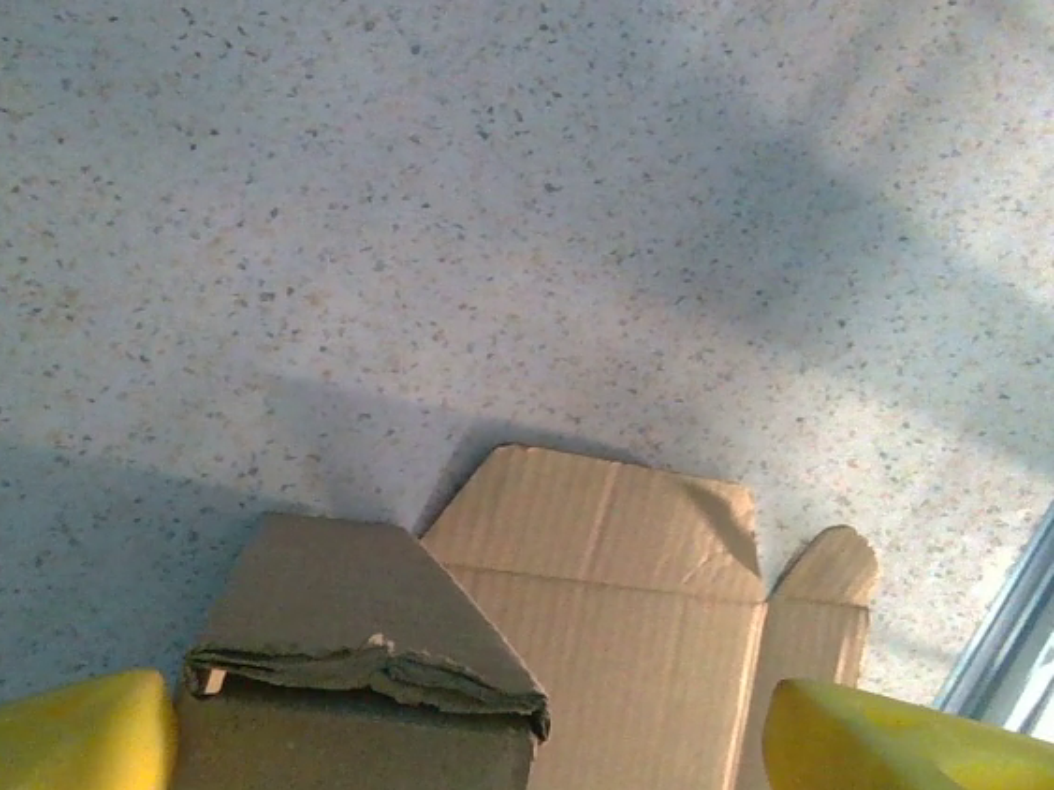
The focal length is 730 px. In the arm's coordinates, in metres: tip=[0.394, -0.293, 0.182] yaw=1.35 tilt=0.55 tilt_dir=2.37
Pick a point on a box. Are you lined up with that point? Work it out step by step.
Box: pixel (356, 759)
Going straight down, the gripper lands at: (442, 688)
Gap right in the image ≈ -0.013 m
Gap up in the image ≈ -0.008 m
Image right, in the arm's axes = (cos(yaw), sin(yaw)) = (cos(1.35), sin(1.35)) = (0.219, 0.976)
Image up, in the arm's axes = (-sin(yaw), cos(yaw)) = (-0.976, 0.219)
Move = gap right × image right + gap up × image up = -0.013 × (0.219, 0.976) + (-0.008) × (-0.976, 0.219) = (0.005, -0.014) m
Target = tip + move = (0.394, -0.293) + (0.005, -0.014) = (0.399, -0.307) m
Distance to move = √(0.005² + (-0.014)²) = 0.015 m
Lined up (within 0.02 m)? 0.015 < 0.02, so yes
